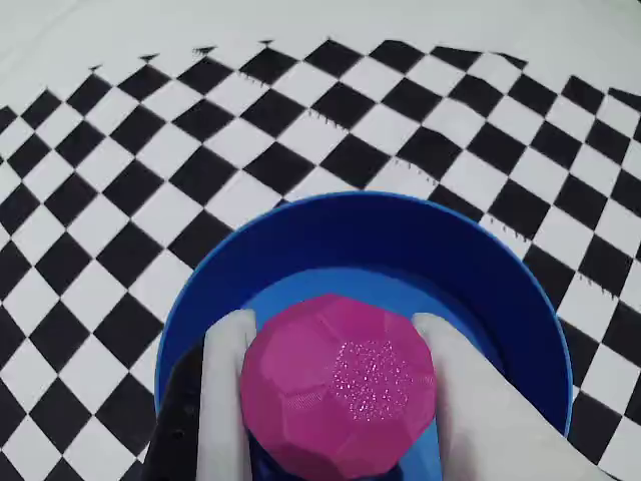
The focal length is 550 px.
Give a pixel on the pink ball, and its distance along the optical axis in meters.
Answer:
[339,386], 0.082 meters

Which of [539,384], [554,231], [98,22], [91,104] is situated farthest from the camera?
[98,22]

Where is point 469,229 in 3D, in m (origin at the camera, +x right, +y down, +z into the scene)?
(0.029, -0.002, 0.142)

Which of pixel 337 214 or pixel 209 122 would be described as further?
pixel 209 122

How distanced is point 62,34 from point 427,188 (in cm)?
21.6

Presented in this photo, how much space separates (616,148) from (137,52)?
225mm

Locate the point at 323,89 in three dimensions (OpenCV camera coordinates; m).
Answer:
(-0.015, -0.060, 0.219)

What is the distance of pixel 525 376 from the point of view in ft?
0.486

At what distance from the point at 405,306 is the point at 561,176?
0.086m

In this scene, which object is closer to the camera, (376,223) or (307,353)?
(307,353)

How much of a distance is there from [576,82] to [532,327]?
147 mm

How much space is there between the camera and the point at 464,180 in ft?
0.655

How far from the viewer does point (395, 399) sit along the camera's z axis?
0.277ft

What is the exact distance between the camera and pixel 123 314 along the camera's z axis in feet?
0.538

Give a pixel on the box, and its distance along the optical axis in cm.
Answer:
(300, 256), 16.6 cm

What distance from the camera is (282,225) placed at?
14.6 centimetres

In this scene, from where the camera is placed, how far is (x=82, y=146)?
199 millimetres

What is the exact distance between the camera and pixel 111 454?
140 millimetres

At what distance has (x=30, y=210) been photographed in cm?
18.2
